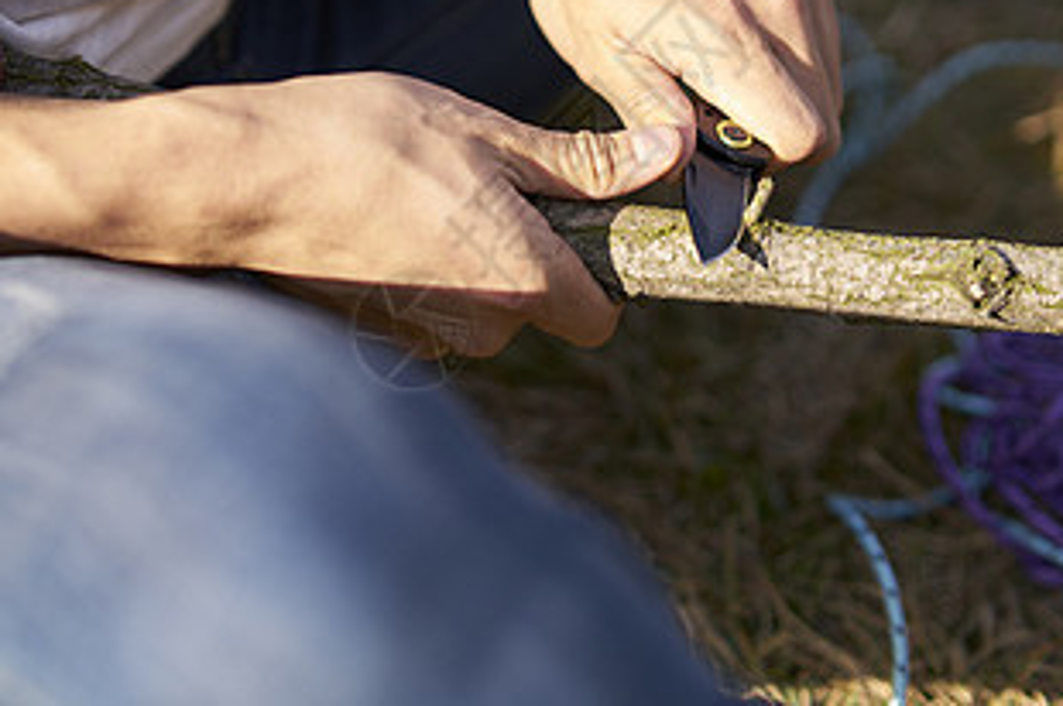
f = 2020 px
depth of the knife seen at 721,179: 836 mm
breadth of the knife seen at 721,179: 29 mm
